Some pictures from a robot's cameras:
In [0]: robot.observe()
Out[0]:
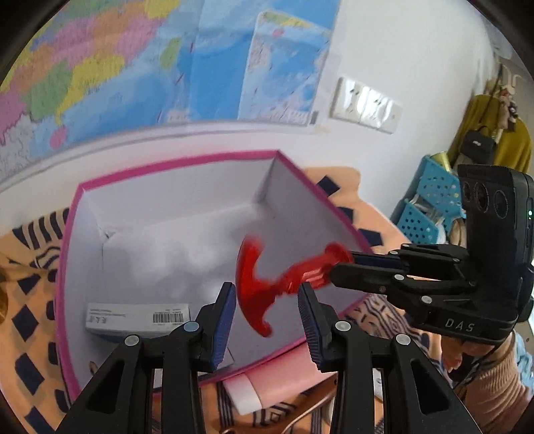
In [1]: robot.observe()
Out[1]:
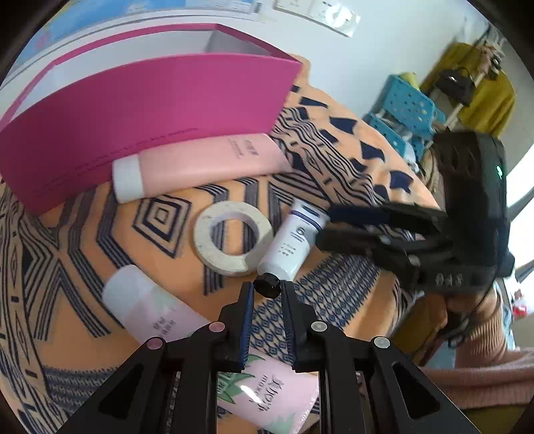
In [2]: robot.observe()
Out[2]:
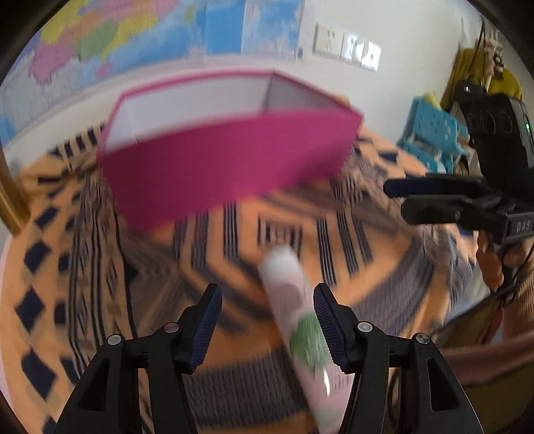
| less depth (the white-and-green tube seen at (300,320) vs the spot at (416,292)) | white-and-green tube seen at (300,320) |
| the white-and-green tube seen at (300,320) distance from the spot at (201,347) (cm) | 7.5 |
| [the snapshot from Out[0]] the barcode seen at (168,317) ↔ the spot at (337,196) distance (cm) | 40.2 |
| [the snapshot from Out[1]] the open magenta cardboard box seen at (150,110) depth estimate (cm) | 11.5 |
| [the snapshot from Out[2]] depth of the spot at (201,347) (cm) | 6.9 |
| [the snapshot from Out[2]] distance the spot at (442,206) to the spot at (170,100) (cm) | 40.4 |
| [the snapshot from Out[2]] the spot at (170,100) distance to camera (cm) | 27.1 |
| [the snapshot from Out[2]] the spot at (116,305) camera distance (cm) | 13.8 |
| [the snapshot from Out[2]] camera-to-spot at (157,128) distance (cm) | 29.9 |
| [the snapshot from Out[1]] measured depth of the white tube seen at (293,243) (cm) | 14.4 |
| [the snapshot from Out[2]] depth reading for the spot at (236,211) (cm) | 21.9 |
